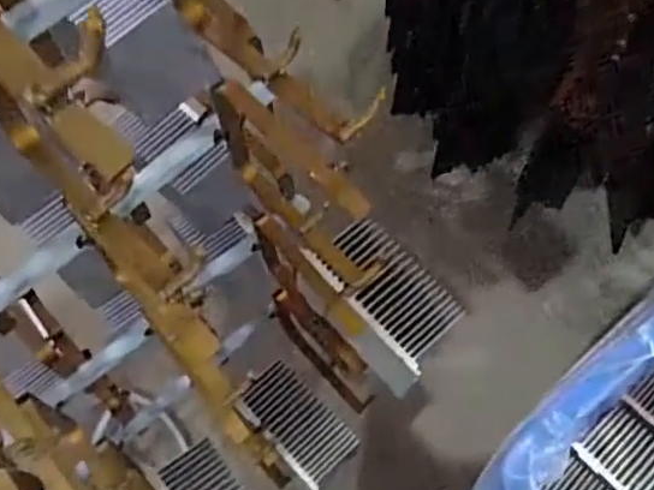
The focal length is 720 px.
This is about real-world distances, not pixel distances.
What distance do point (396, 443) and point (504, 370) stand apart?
13.6 centimetres

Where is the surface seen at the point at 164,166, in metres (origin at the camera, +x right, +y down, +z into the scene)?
(-0.087, -0.042, 0.383)

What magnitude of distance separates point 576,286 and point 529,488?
0.393 meters

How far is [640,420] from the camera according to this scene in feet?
1.856

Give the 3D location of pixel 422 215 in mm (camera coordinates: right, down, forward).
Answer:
(109, -33, 823)

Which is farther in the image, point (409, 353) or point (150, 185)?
point (409, 353)

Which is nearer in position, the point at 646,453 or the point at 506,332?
the point at 646,453

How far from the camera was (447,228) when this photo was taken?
0.819 metres

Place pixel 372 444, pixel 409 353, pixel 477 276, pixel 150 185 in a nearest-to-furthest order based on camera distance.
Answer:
pixel 150 185
pixel 409 353
pixel 372 444
pixel 477 276

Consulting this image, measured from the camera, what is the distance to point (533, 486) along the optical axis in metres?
0.424

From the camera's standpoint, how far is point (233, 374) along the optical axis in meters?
0.736

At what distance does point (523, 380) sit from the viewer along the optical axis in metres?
0.742

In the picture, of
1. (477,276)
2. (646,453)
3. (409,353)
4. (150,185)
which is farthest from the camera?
(477,276)

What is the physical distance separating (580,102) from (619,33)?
68 mm

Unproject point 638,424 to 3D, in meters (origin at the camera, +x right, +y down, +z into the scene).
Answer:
(0.242, 0.139, 0.565)

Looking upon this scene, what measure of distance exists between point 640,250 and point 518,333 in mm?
161

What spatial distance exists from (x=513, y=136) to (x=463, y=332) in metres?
0.202

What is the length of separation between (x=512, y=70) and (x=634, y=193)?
173mm

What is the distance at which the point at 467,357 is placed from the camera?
0.731m

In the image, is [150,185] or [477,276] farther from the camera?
[477,276]

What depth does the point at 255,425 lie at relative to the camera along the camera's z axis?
1.808 ft

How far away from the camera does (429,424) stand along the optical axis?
0.700 metres

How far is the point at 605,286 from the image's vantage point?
78.0 centimetres
